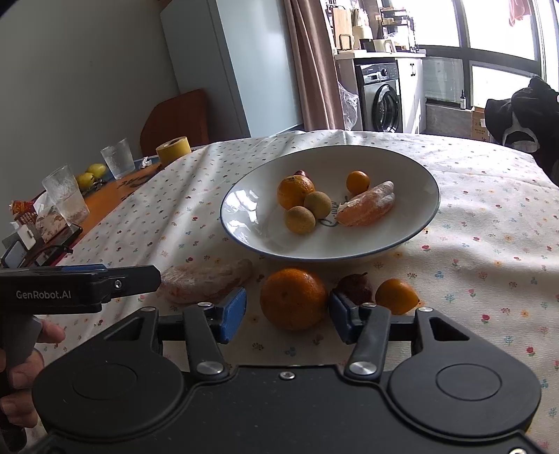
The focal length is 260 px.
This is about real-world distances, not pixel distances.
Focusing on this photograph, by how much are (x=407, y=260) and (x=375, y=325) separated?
13.0cm

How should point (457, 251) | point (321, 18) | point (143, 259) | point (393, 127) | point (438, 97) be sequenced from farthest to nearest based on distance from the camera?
point (438, 97) → point (393, 127) → point (321, 18) → point (143, 259) → point (457, 251)

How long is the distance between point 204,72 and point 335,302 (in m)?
1.18

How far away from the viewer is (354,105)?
1.37m

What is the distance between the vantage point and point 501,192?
0.756ft

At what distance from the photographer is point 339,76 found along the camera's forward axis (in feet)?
4.44

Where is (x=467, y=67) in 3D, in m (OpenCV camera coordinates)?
(1.729, -1.565, 1.673)

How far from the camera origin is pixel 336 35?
4.136 ft

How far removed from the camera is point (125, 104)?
102.1cm

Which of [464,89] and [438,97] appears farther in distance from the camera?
[438,97]

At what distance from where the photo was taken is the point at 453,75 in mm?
1876

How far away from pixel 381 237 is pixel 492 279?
4.05 inches

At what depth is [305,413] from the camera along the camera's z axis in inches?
1.69

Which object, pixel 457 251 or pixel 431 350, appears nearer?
pixel 431 350

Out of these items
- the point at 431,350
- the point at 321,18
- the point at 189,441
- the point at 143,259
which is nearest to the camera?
the point at 189,441

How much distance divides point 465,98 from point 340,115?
1763mm

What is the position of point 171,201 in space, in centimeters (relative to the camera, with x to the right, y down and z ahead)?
(-18.0, -4.5, 37.6)

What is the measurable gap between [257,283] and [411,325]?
13.9 cm

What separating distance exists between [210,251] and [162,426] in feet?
0.73

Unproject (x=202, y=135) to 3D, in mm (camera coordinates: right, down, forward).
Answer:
(-358, -401, 1010)

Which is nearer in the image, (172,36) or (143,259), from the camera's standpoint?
(143,259)

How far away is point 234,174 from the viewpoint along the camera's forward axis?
0.41 m

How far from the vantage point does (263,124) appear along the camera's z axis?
1.05 meters
